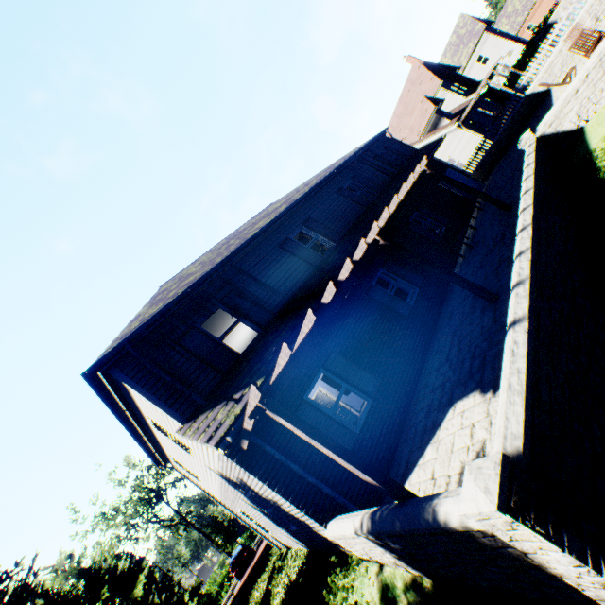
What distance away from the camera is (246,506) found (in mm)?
10344

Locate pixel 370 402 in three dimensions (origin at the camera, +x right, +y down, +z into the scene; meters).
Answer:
(1.78, 2.63, 7.98)

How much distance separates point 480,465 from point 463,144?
93.2 feet

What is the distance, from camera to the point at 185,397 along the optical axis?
23.3 ft

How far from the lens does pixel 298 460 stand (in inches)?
267

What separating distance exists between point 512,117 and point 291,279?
15569 mm

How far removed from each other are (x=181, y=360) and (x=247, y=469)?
3032 mm

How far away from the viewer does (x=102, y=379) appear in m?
7.23

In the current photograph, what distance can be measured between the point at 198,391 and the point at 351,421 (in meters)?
9.13

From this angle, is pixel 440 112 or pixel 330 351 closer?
pixel 330 351

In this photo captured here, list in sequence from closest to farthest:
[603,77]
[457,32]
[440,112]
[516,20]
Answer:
1. [603,77]
2. [440,112]
3. [457,32]
4. [516,20]

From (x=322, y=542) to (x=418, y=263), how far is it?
23.0ft

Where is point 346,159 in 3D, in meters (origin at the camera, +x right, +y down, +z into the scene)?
(2.33, -7.60, 16.05)

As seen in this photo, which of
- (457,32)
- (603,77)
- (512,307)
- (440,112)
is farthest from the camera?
(457,32)

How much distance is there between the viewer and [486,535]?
2611 millimetres

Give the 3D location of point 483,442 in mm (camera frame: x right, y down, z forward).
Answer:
(2611, 2025, 4363)

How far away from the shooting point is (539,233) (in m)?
4.96

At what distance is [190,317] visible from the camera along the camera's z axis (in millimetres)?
8438

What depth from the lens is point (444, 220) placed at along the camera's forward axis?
14.5 meters

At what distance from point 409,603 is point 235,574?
80.1 ft

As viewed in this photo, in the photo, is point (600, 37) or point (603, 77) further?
point (600, 37)

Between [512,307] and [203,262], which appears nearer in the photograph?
[512,307]

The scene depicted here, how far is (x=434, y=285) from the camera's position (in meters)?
11.5
